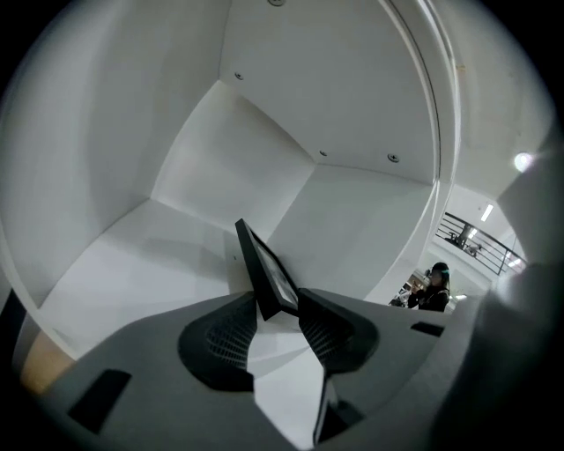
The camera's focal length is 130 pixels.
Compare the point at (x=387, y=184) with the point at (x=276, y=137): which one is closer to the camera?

the point at (x=387, y=184)

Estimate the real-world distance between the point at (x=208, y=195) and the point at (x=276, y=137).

157 mm

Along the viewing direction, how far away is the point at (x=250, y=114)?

177 mm

